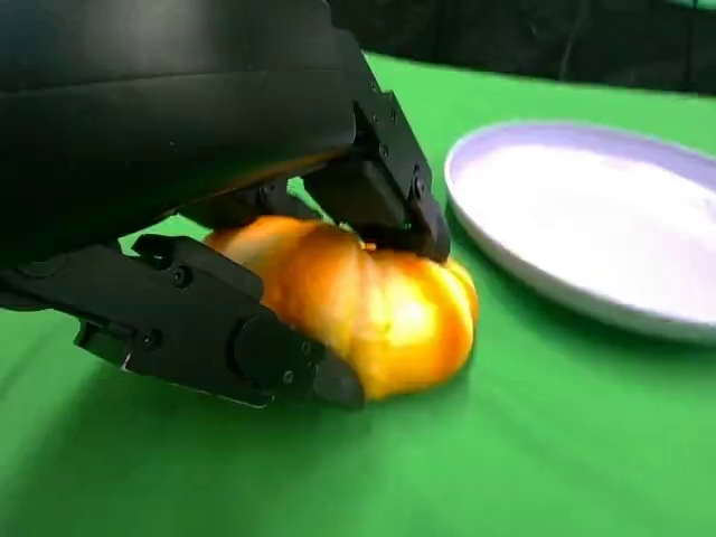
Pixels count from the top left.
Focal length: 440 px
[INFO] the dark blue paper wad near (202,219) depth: No dark blue paper wad in view
[INFO] depth of the plate near (593,223): 9.3in
[INFO] the bread near (369,309) camera distance: 5.0in
[INFO] the point at (518,200) range from camera: 9.8in
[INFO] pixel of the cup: No cup in this image
